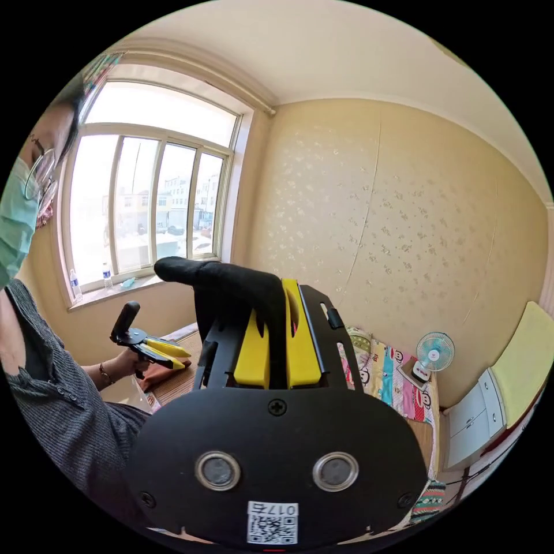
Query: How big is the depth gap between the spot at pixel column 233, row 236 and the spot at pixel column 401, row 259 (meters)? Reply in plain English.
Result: Around 0.6 m deeper.
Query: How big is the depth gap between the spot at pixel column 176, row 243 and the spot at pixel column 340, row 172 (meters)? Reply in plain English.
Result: Around 0.2 m deeper.
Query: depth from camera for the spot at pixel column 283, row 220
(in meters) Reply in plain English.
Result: 1.6 m.
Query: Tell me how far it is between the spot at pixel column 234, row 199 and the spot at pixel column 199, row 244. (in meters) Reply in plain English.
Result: 0.6 m
